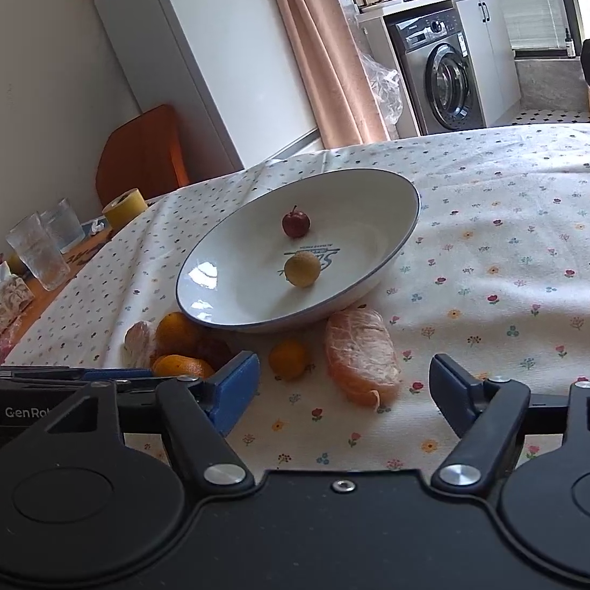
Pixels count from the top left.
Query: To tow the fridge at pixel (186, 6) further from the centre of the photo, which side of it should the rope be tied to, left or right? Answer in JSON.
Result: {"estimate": "left"}
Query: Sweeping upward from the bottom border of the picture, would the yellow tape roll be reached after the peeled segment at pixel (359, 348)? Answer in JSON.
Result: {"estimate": "yes"}
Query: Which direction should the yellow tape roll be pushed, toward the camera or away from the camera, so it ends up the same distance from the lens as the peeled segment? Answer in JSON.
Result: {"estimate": "toward the camera"}
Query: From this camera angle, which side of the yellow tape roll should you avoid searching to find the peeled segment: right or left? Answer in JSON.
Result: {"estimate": "left"}
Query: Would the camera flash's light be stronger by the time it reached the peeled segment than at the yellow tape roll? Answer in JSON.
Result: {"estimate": "yes"}
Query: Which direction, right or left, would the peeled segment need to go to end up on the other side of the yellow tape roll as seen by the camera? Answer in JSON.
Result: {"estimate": "left"}
